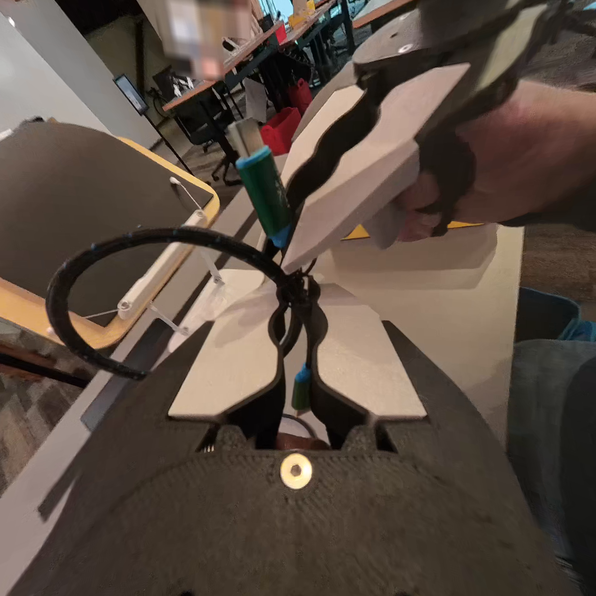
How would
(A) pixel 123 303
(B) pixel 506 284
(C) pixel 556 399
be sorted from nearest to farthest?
(C) pixel 556 399
(B) pixel 506 284
(A) pixel 123 303

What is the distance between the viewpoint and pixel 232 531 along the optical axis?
0.042 metres

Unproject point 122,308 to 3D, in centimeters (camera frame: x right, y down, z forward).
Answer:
(-24.3, 1.4, 34.6)

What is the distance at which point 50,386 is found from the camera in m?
2.022

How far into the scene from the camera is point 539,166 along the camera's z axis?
0.435 feet

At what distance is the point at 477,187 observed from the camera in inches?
5.83

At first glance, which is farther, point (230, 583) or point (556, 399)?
point (556, 399)

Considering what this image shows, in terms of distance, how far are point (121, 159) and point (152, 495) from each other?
1.820ft

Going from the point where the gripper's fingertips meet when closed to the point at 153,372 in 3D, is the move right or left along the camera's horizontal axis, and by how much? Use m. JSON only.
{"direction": "left", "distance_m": 0.043}

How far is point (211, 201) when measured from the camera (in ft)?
1.525

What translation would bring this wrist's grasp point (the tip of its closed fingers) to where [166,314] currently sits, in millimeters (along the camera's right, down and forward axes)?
(-328, 51, 481)

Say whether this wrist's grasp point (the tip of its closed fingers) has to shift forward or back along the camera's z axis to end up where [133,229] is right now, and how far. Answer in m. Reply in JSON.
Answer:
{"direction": "forward", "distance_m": 0.255}

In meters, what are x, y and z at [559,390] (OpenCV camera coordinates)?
(0.285, 0.101, 0.273)

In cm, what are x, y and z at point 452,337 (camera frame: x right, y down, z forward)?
(19.4, 5.0, 31.4)

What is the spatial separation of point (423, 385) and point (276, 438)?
0.803ft

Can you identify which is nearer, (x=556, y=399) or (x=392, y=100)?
(x=392, y=100)

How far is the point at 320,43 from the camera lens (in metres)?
3.290

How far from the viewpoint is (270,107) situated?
3802 mm

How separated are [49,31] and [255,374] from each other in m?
7.148

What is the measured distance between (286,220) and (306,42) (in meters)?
3.737

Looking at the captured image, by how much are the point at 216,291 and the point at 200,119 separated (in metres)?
3.027

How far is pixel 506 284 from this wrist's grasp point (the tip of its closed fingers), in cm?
32.4

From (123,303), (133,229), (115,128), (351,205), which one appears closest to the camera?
(351,205)

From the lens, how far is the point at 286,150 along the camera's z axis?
103.89 inches

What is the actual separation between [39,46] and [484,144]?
272.60 inches

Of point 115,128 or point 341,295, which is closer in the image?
point 341,295

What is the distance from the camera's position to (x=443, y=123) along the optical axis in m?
0.085
